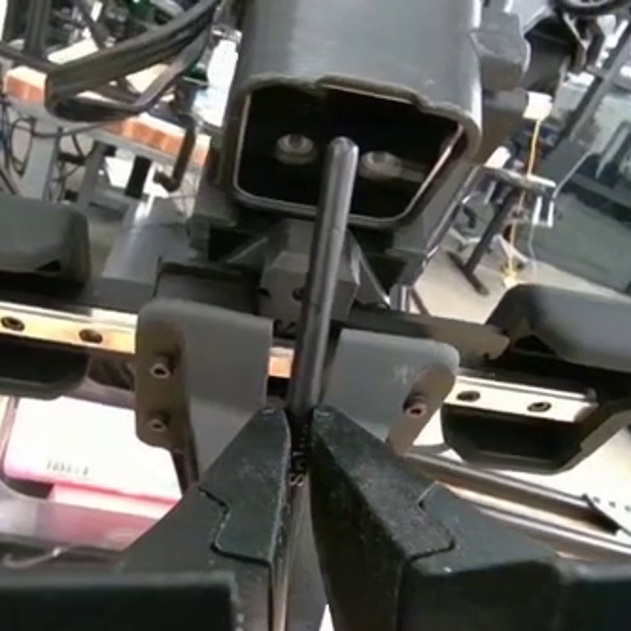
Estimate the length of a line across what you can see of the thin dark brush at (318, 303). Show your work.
True span ≈ 4.7 cm
Opposite edges: (301, 415), (344, 138)
Span in the image = √((344 − 301)² + (415 − 138)²) = 280 px
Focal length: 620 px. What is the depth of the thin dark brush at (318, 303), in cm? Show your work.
Depth = focal length × true span ÷ span in the image = 620 × 4.7 ÷ 280 = 10.4 cm
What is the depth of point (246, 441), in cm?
8.8
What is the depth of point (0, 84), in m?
1.33
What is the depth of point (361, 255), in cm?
15.0
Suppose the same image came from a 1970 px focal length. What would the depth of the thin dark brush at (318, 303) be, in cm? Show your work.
Depth = focal length × true span ÷ span in the image = 1970 × 4.7 ÷ 280 = 33.1 cm
